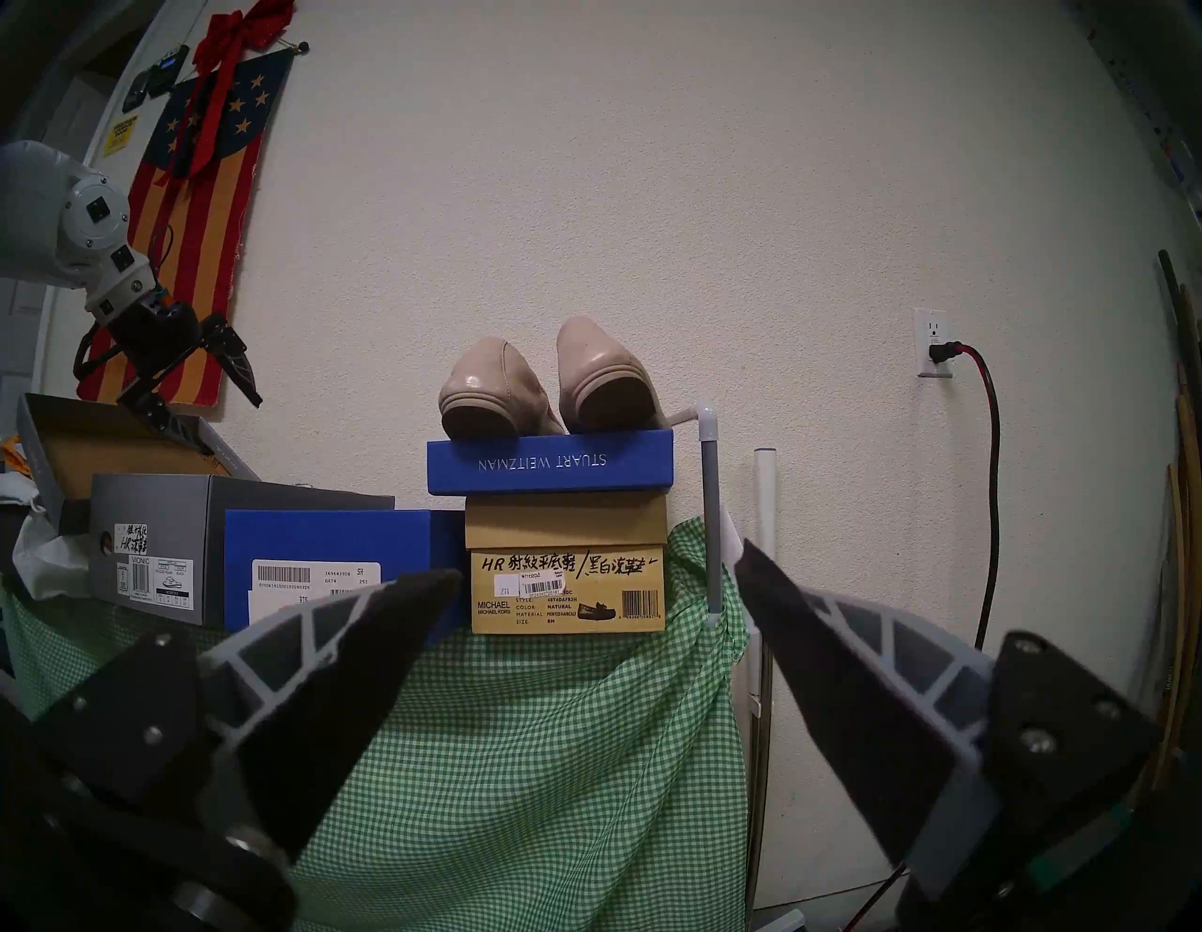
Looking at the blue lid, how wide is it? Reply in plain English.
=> The true width of the blue lid is 3.6 cm.
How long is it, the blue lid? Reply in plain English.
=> End to end, the blue lid spans about 16.7 cm.
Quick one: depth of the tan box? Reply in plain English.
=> The distance from the camera to the tan box is 32.3 cm.
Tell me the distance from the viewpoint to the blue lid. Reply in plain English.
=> The picture puts the blue lid at a depth of 29.7 cm.
